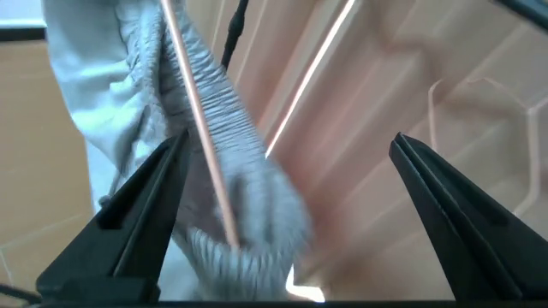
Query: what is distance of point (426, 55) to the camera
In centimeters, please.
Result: 52.6 cm
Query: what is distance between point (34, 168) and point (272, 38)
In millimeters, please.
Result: 1005 mm
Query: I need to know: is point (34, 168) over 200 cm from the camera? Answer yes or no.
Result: No
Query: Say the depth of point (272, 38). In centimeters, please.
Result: 72.5 cm
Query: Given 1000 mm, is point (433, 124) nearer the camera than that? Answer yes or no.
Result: Yes
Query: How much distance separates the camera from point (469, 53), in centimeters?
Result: 48.1 cm
